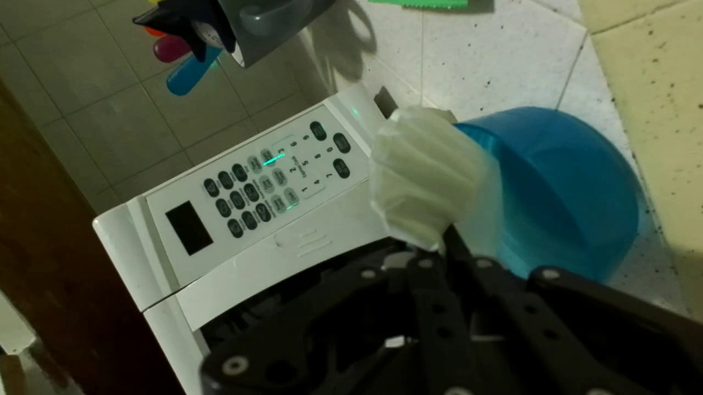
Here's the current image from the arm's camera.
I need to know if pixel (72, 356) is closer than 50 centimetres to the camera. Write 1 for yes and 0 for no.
1
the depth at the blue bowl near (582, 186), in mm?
approximately 174 millimetres
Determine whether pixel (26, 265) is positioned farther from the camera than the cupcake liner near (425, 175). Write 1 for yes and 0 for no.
1
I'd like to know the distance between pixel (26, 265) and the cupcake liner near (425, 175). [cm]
approximately 37.8 centimetres
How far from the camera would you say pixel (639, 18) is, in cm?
approximately 14.2 centimetres
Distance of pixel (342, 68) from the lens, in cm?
approximately 42.6 centimetres
